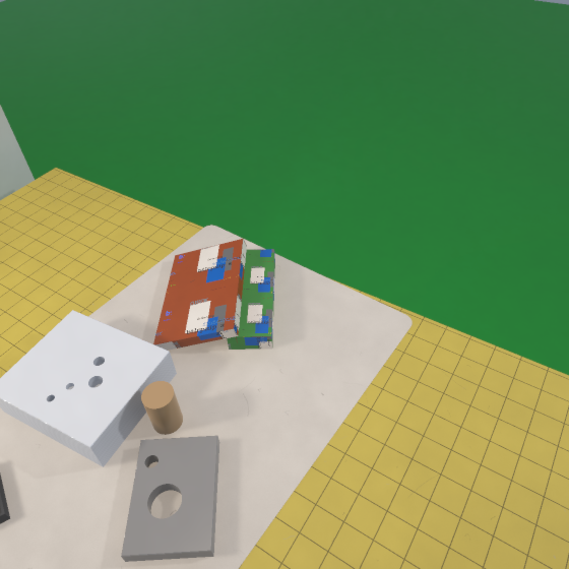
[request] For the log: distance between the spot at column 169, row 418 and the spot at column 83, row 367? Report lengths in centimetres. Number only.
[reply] 8.9
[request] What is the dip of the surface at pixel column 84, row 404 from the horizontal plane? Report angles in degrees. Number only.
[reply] 0
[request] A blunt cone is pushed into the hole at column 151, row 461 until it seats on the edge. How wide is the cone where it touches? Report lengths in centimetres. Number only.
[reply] 1.0
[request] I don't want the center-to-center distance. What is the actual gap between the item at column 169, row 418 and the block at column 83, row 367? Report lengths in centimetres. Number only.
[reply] 0.9
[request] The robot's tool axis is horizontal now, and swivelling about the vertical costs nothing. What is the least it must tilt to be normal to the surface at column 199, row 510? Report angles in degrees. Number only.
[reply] 90
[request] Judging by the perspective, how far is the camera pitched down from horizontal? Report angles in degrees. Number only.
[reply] 45
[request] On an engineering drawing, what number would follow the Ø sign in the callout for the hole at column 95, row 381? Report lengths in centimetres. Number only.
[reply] 1.2
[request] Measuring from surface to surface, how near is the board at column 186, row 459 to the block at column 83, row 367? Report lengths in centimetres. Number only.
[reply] 1.8
